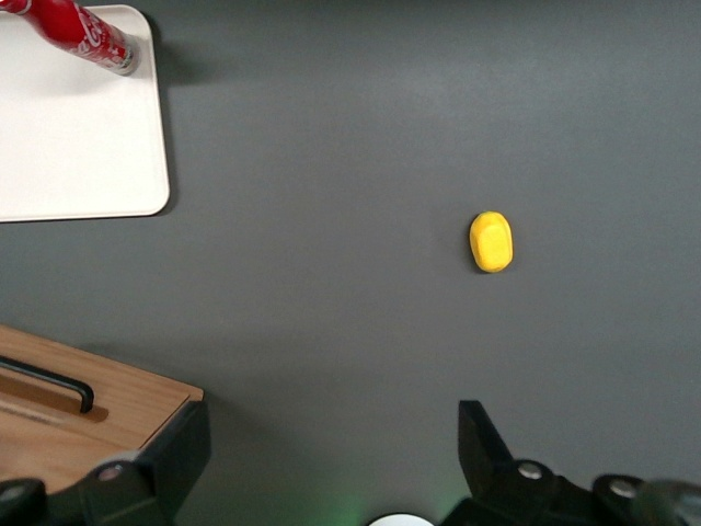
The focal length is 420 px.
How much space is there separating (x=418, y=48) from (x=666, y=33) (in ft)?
1.048

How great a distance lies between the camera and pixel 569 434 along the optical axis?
635 millimetres

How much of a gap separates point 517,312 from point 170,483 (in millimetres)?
567

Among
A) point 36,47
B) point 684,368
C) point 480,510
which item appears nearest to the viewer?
point 480,510

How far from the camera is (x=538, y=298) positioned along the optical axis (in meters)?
0.600

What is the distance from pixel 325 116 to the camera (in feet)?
1.842

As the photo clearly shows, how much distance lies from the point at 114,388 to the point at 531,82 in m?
0.681

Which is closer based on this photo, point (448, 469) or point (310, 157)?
point (310, 157)

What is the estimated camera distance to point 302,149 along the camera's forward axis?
0.569 metres

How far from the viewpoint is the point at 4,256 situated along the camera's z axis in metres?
0.595

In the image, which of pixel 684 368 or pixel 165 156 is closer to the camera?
pixel 165 156

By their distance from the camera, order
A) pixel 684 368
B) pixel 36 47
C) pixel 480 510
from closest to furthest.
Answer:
1. pixel 480 510
2. pixel 36 47
3. pixel 684 368

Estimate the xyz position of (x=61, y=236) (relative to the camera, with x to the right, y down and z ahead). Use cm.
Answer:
(-41.4, -3.9, 59.0)

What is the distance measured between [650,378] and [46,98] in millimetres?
939

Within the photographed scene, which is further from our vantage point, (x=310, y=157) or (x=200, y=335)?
(x=200, y=335)

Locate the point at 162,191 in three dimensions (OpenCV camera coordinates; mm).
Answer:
(-265, -100, 578)

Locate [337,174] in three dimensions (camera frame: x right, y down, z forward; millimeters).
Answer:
(-24, -121, 574)

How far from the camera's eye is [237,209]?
583 mm

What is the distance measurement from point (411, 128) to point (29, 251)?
56.4 cm

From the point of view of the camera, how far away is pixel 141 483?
94 millimetres

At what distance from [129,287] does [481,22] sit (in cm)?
60.0

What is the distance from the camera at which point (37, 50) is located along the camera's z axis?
0.550m

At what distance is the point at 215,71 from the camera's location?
0.553m
